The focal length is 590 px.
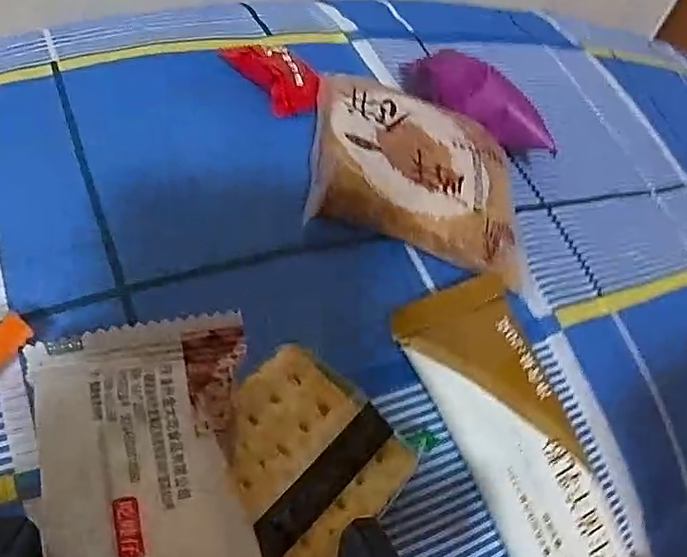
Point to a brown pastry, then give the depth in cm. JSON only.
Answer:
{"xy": [422, 176], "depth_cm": 18.9}

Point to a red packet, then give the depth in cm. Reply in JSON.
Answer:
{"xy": [279, 76], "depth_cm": 21.6}

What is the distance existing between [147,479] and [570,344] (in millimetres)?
156

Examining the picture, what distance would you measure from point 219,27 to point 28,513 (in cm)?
21.2

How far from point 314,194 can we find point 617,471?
0.455 feet

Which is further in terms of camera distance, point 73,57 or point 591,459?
point 73,57

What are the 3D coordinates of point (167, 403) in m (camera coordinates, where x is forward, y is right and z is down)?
(0.115, -0.036, 0.026)

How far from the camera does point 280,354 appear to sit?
0.475ft

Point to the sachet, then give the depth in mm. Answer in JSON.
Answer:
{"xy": [526, 451], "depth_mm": 161}

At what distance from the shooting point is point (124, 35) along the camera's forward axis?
224 millimetres

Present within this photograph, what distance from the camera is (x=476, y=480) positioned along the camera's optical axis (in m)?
0.161

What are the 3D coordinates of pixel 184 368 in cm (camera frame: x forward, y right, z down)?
(12.0, -3.4, 1.9)

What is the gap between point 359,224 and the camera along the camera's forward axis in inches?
7.59

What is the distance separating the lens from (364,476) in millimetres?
134

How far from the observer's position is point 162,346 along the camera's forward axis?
122mm

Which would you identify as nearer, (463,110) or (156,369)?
(156,369)

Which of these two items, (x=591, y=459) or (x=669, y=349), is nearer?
(x=591, y=459)

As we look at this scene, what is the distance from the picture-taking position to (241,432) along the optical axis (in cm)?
12.9

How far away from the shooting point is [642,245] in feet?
0.826

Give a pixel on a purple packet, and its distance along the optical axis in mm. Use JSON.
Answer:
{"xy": [479, 95], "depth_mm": 221}

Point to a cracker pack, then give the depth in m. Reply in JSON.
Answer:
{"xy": [317, 460], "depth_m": 0.132}

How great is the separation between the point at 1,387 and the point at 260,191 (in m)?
0.104

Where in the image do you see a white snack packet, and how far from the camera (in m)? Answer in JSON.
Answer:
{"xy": [165, 517], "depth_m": 0.103}
